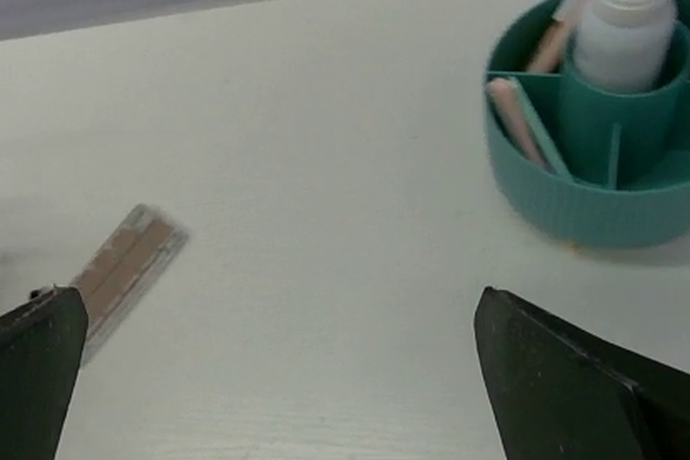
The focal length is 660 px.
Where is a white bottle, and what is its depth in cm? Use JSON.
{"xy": [624, 34], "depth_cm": 31.1}
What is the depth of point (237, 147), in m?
0.537
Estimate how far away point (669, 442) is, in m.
0.073
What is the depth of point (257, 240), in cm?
49.0
